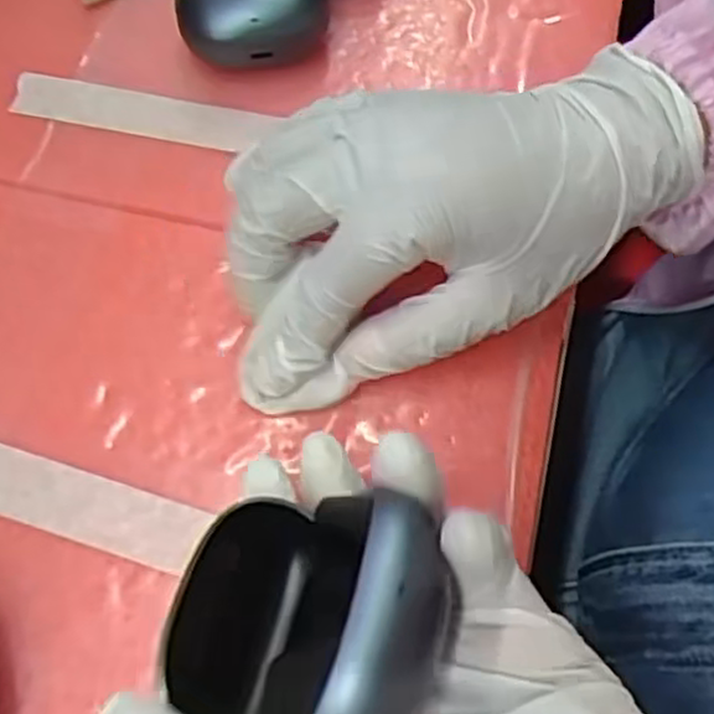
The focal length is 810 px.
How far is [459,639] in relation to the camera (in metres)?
0.20

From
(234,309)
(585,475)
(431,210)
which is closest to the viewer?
(431,210)

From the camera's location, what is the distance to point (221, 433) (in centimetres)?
26.5

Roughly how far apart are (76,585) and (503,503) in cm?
12.8

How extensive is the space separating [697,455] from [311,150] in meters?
0.20

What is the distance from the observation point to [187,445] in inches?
10.38

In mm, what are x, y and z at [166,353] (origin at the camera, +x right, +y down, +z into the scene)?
(-62, -2, 275)

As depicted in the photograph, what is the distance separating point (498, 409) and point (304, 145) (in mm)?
105

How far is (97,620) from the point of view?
0.810 ft

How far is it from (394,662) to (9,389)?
15.9cm

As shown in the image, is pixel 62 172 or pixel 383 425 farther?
pixel 62 172

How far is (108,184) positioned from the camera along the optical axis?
0.30 metres

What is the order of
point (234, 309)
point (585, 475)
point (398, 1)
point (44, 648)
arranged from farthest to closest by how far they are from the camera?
point (585, 475) > point (398, 1) > point (234, 309) > point (44, 648)

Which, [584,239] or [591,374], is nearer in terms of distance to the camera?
[584,239]

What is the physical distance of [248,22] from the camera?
29.2cm

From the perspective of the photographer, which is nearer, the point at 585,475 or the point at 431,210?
the point at 431,210

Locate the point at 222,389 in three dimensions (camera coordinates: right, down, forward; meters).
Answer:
(-0.043, 0.010, 0.270)

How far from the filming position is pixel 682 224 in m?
0.28

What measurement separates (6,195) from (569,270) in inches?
7.91

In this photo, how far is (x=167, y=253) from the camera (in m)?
0.29

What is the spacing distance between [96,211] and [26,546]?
11.5 centimetres

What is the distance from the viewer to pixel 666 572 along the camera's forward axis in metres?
0.30

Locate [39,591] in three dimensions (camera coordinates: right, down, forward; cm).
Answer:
(-9.1, 6.7, 25.1)
